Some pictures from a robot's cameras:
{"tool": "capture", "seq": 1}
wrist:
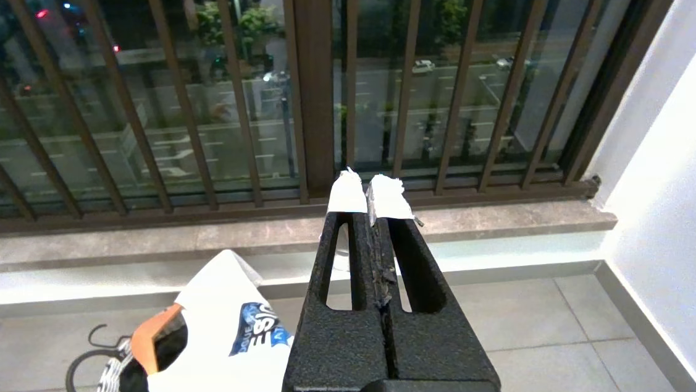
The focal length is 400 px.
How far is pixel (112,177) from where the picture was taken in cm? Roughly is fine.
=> 101 cm
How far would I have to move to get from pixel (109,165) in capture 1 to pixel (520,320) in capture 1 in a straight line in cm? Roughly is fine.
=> 122 cm
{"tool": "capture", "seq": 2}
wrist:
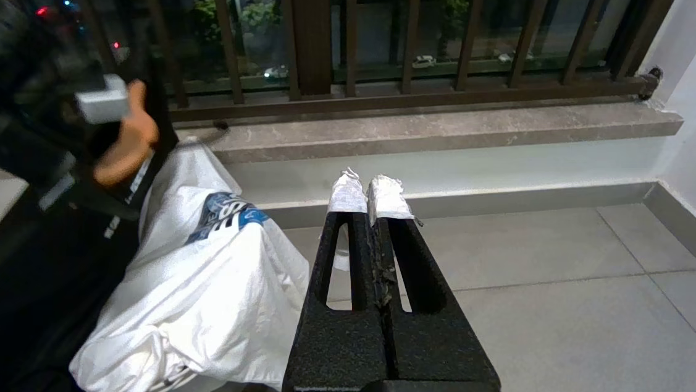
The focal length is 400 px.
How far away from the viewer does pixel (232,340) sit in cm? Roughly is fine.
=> 47 cm
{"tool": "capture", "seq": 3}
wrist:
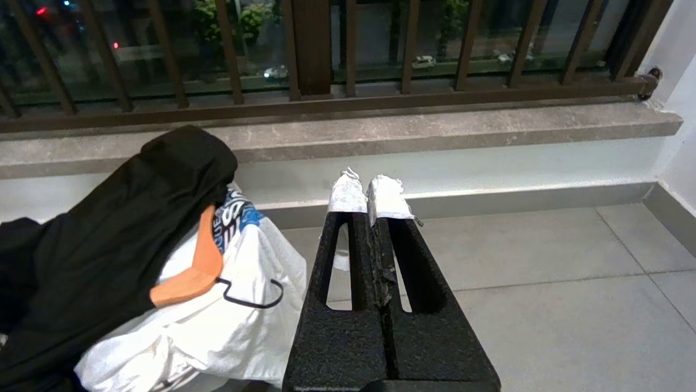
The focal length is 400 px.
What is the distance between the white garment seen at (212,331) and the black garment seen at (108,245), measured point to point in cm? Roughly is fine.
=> 22 cm
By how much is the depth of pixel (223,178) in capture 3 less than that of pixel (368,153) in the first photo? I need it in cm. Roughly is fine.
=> 40 cm
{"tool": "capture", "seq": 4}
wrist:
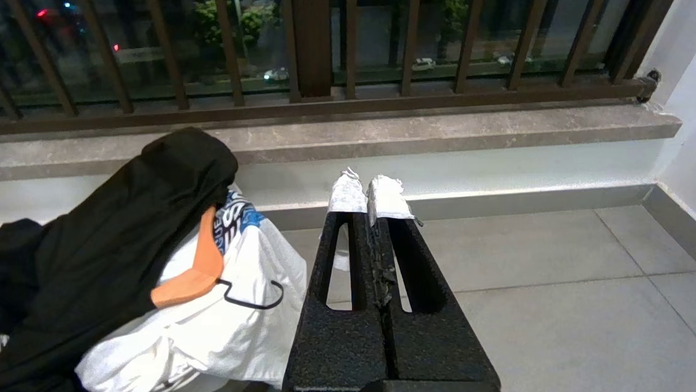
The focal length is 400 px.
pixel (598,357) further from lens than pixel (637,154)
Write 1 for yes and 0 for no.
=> 0
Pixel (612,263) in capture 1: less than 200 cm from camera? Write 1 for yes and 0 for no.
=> 1
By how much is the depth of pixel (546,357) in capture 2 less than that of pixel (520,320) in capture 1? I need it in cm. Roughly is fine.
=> 41 cm
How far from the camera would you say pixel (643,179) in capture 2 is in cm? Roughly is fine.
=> 104 cm
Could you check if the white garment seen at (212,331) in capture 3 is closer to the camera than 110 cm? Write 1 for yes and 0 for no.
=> 1
